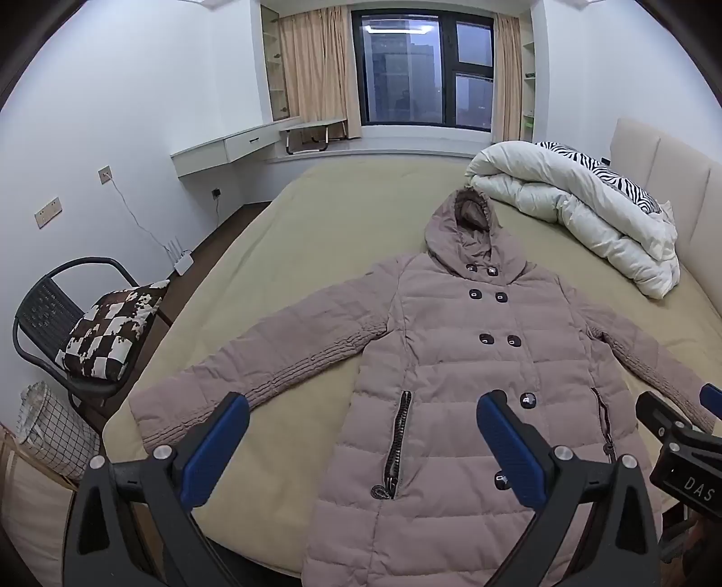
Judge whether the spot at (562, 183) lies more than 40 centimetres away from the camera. Yep.
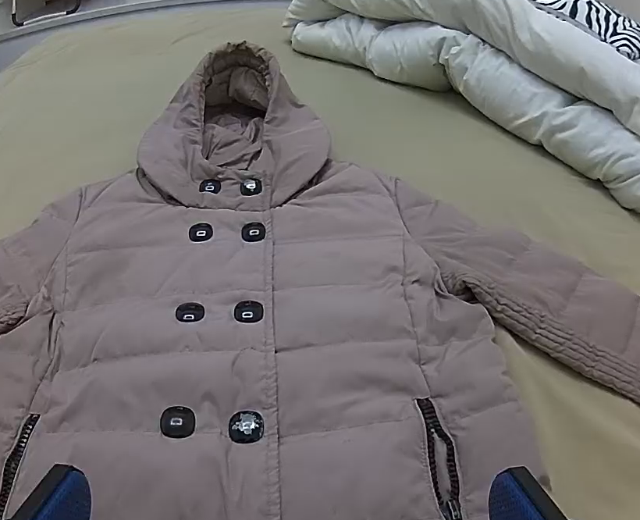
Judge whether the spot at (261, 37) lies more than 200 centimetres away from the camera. Nope.
